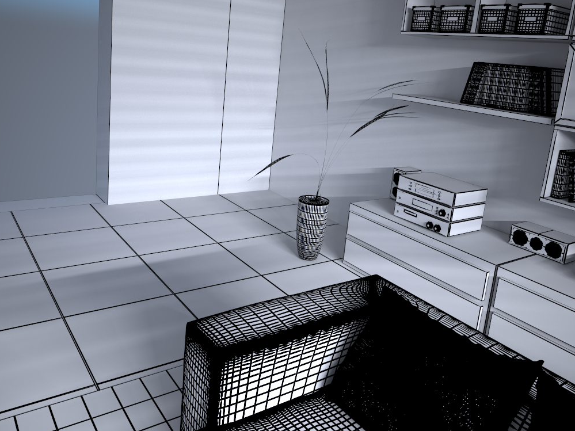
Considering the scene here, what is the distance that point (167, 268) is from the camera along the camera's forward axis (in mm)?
3328

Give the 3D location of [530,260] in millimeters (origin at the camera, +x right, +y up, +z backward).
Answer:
(1318, -243, -2795)

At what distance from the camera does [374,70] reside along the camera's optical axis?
3.94m

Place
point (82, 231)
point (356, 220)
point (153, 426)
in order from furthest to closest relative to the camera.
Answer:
point (82, 231) → point (356, 220) → point (153, 426)

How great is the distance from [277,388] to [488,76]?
2.19 m

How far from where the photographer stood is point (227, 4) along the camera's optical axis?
4.43m

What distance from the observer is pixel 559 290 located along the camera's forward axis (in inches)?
96.5

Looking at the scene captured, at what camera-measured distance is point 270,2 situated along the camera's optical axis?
184 inches

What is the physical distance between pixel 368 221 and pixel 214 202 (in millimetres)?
1844

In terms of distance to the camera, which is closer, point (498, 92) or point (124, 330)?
point (124, 330)

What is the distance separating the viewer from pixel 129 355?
242 centimetres

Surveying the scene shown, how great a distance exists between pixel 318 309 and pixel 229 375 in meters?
0.40

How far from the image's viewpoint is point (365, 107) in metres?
4.06

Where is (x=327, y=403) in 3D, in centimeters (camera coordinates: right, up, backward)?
(13, -63, -179)

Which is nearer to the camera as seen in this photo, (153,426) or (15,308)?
(153,426)

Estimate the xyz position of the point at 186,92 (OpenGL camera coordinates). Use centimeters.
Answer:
(-91, 111, -448)

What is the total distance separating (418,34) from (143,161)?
2.57 m

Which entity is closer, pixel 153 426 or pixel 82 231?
pixel 153 426

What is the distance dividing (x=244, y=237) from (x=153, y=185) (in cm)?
117

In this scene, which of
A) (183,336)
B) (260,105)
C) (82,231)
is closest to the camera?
(183,336)

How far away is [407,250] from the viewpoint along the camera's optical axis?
10.3ft

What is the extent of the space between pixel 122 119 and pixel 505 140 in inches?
118

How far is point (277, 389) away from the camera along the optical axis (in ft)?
5.64
